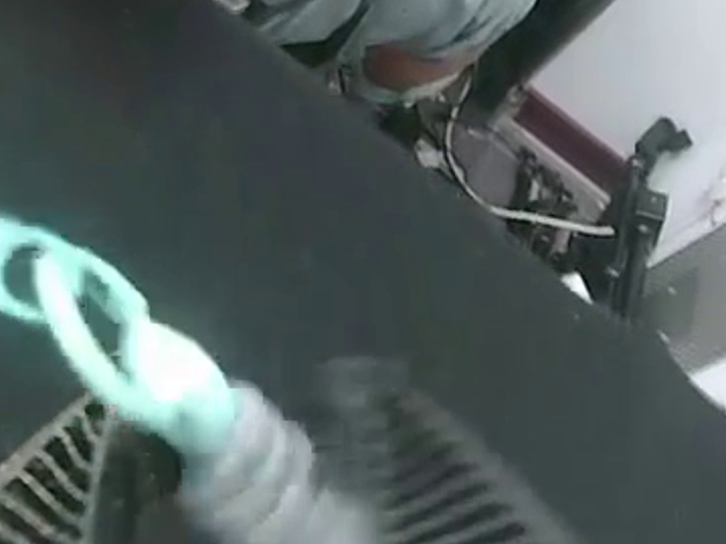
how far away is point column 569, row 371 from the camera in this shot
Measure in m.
0.384 m
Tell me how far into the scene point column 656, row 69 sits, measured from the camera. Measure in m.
1.417 m
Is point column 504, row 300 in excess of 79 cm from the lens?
No
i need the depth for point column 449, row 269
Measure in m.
0.377 m
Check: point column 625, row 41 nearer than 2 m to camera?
Yes
